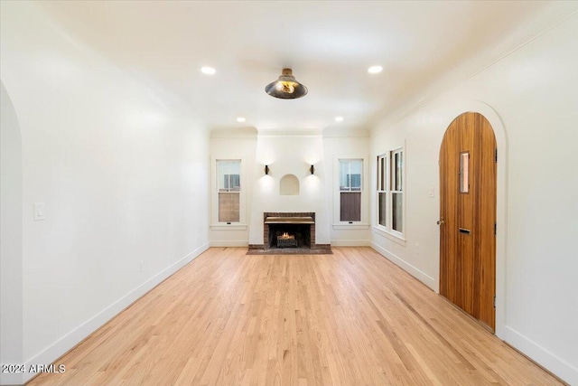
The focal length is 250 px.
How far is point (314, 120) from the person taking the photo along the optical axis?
502cm

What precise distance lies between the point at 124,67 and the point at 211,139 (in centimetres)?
321

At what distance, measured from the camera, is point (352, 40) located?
2305 millimetres

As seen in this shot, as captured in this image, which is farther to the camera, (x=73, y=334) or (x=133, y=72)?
(x=133, y=72)

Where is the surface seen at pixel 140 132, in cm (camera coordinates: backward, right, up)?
(-320, -187, 76)

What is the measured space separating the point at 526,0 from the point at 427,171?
2.06m

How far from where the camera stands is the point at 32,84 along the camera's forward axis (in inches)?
72.6

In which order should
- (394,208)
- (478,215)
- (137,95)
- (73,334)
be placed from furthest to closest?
1. (394,208)
2. (137,95)
3. (478,215)
4. (73,334)

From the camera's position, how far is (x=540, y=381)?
176 centimetres

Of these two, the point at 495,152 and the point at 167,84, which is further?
the point at 167,84

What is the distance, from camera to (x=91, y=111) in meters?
2.43

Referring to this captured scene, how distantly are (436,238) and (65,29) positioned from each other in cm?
441

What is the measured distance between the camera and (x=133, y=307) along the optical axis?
2.91 meters

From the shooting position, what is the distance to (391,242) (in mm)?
4773

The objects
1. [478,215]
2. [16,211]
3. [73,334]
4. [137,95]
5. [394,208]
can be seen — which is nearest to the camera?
[16,211]

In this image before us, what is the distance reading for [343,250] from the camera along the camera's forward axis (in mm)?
5602

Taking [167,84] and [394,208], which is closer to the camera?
[167,84]

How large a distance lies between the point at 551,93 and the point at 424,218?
2.06 m

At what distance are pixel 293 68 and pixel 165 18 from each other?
132 centimetres

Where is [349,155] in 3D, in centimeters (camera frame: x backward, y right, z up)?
(-598, 141, 87)

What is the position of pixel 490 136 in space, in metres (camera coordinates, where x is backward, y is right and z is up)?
(-2.42, 1.92, 0.54)

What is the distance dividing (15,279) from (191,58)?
2340 millimetres

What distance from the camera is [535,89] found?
6.59 ft
